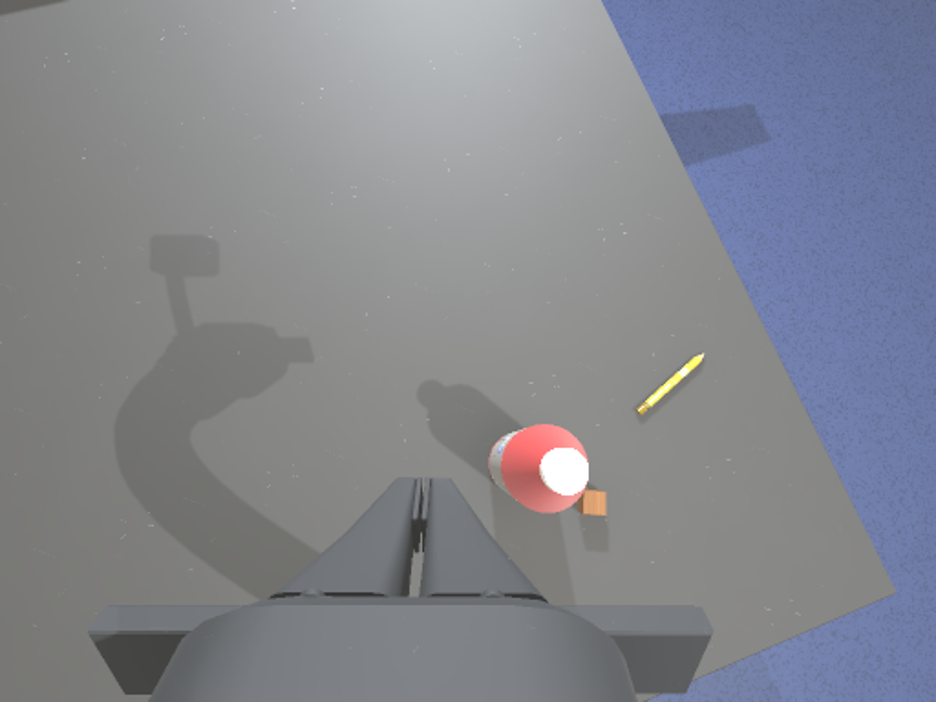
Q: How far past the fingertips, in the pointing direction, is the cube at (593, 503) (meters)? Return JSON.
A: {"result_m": 0.243}
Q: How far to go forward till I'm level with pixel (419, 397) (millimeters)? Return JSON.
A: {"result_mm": 333}
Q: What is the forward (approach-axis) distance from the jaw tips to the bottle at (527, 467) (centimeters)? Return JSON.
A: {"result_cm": 15.2}
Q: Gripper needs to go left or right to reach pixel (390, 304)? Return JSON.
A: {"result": "left"}
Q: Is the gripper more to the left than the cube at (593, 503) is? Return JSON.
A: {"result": true}
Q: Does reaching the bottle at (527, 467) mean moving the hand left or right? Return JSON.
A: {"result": "right"}
